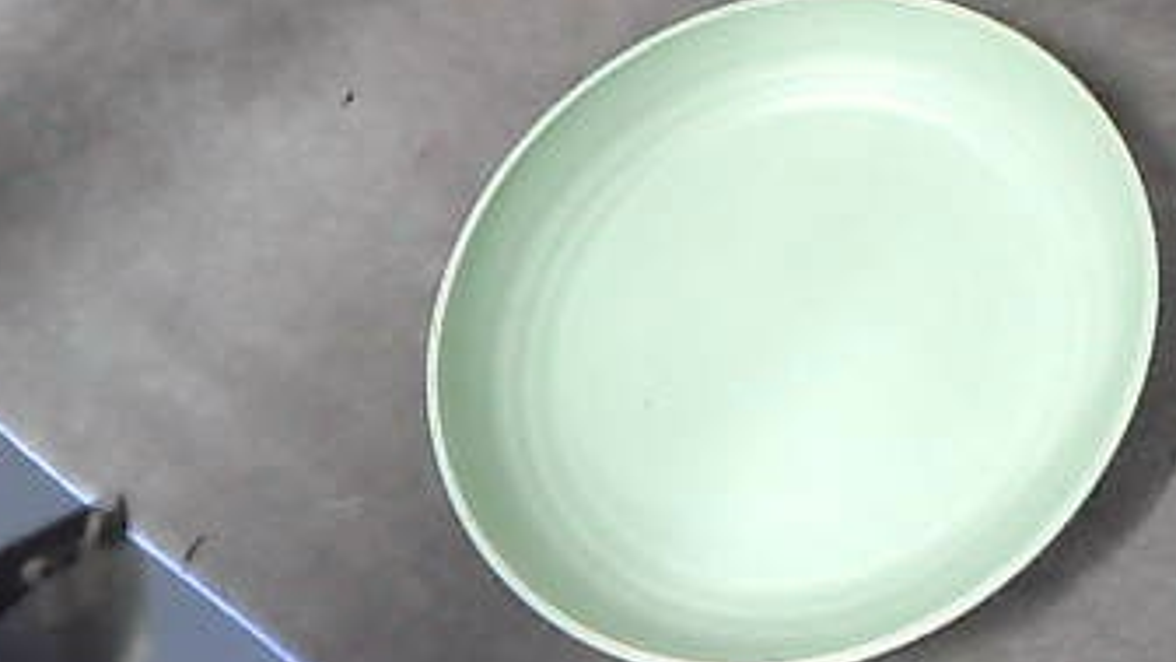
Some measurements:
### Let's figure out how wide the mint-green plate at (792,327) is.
I'd put it at 7.7 in.

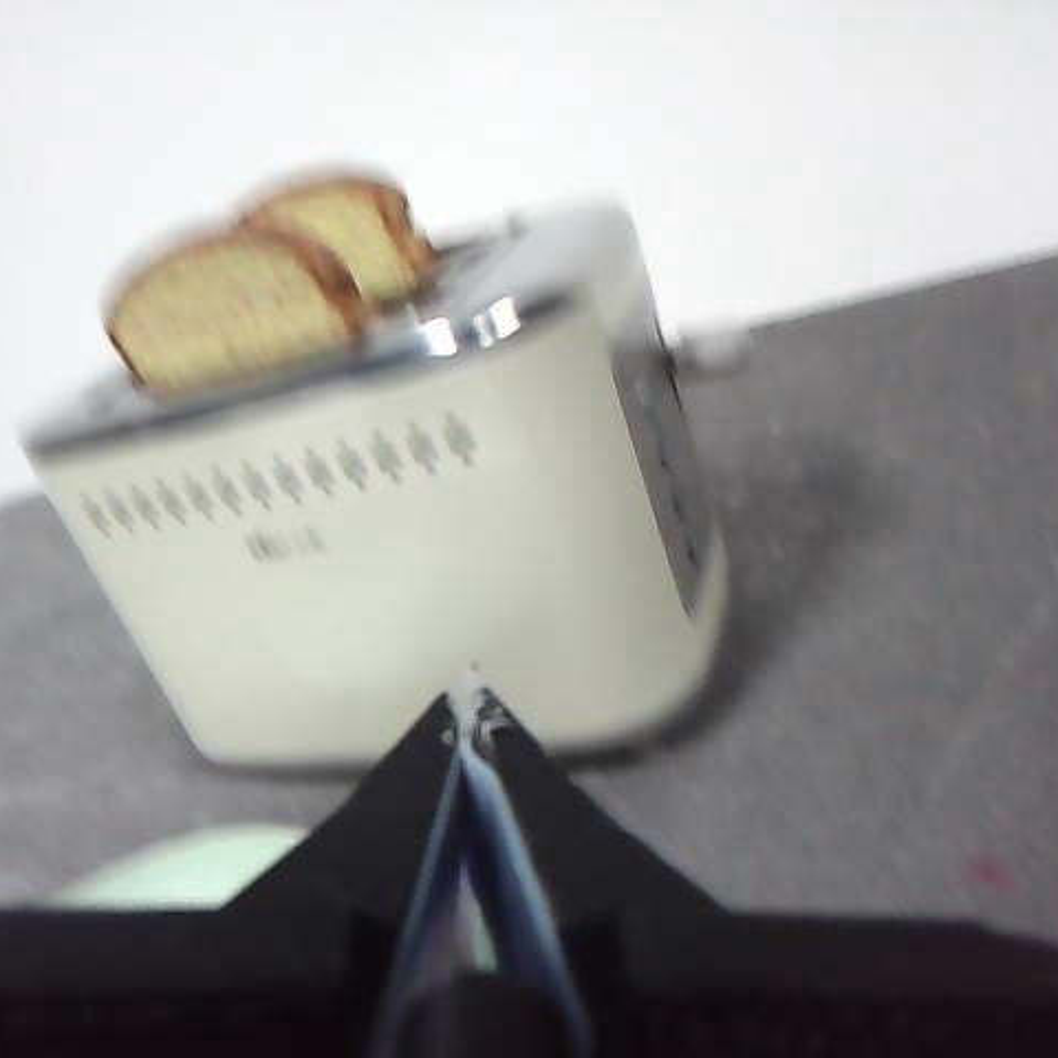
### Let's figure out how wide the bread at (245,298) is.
I'd put it at 1.9 in.

